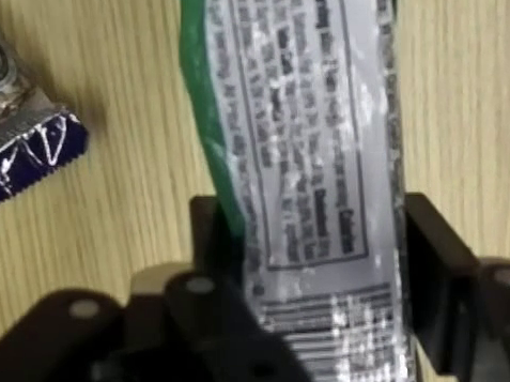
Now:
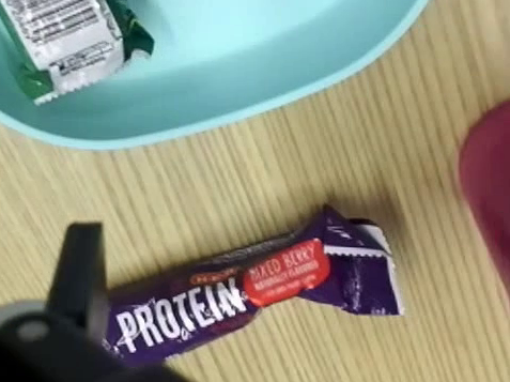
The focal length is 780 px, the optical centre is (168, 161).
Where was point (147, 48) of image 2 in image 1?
out of view
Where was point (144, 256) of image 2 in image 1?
out of view
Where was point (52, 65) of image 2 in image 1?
out of view
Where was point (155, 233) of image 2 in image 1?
out of view
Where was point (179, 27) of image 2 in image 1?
out of view
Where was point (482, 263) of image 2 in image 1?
out of view
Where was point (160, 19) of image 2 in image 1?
out of view
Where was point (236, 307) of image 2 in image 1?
out of view
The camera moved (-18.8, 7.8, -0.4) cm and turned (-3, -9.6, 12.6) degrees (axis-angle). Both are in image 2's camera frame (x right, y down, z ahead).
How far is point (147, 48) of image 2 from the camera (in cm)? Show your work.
Match in image 1: out of view, so can't triangulate
Depth by eye ~ 27.4 cm
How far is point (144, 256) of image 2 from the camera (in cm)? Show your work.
Match in image 1: out of view, so can't triangulate
Depth by eye ~ 34.4 cm
